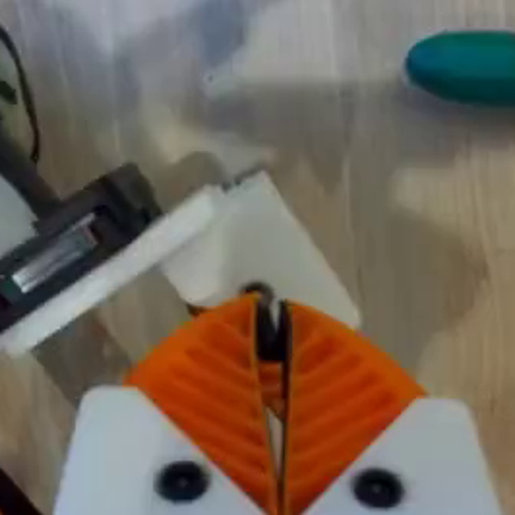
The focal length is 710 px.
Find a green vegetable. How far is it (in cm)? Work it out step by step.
Position in the image: (504, 66)
Edge pixels: (500, 106), (506, 31)
Apparent span = sqrt((506 - 500)^2 + (106 - 31)^2) = 75 px
Physical span: about 3.3 cm
Distance from the camera = focal length * physical span / apparent span = 710 * 3.3 / 75 = 31.2 cm
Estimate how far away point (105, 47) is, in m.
0.359
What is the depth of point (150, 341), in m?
0.399
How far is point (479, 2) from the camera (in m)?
0.345
